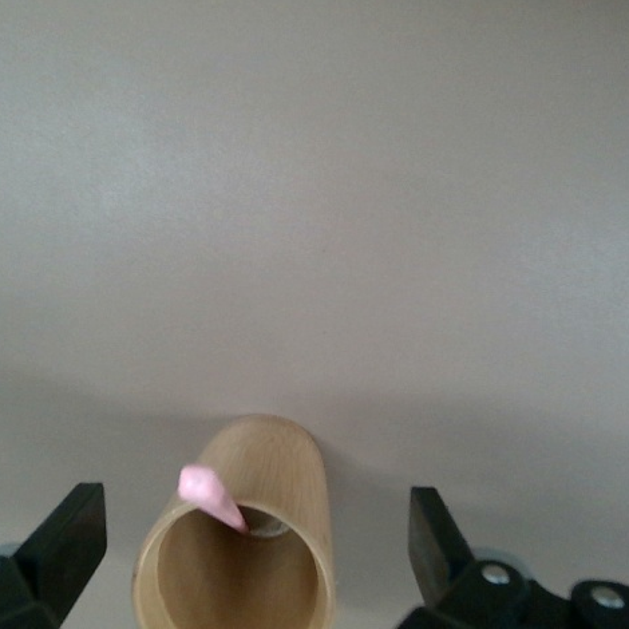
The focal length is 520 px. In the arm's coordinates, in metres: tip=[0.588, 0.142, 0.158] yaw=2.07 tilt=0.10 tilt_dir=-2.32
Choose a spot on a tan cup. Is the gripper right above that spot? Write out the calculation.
Tan cup: at (205, 576)
Spot straight below the gripper: (284, 402)
Gap right in the picture ~ -0.036 m
Gap up in the picture ~ -0.070 m
Picture right, in the arm's axes = (cos(yaw), sin(yaw)) = (cos(2.07), sin(2.07)) = (-0.479, 0.878)
Picture up, in the arm's axes = (-sin(yaw), cos(yaw)) = (-0.878, -0.479)
Move = gap right * picture right + gap up * picture up = -0.036 * (-0.479, 0.878) + (-0.070) * (-0.878, -0.479) = (0.079, 0.002) m
Target = tip + move = (0.588, 0.142) + (0.079, 0.002) = (0.667, 0.144) m
Distance to move = sqrt(0.079**2 + 0.002**2) = 0.079 m
Lined up (within 0.02 m)? 0.079 >= 0.02, so no
